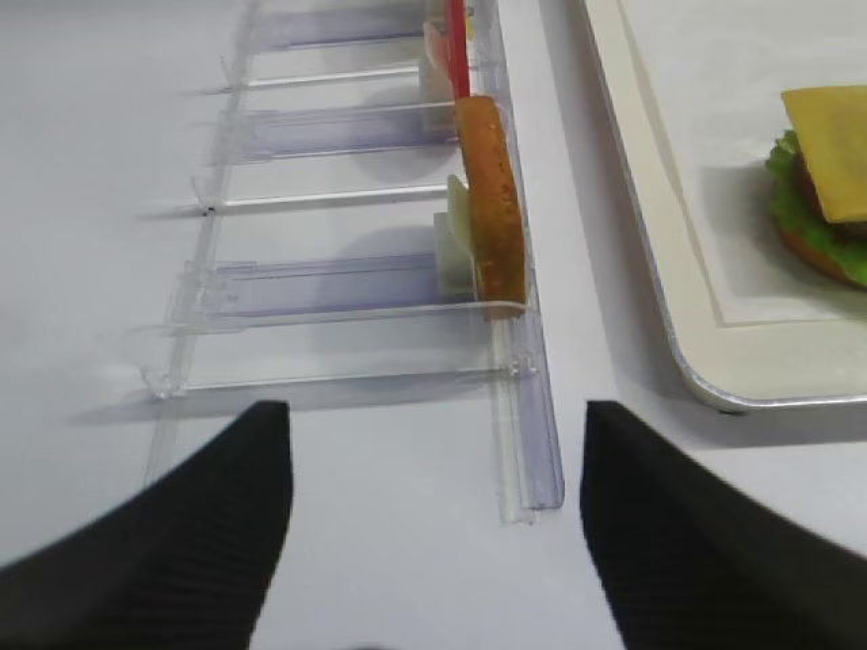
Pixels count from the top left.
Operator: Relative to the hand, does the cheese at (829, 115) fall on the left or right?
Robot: right
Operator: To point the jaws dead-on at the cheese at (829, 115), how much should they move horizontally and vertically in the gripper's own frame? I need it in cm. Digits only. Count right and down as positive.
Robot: 21.8, -2.8
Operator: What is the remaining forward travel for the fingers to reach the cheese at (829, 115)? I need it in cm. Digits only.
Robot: 27.1
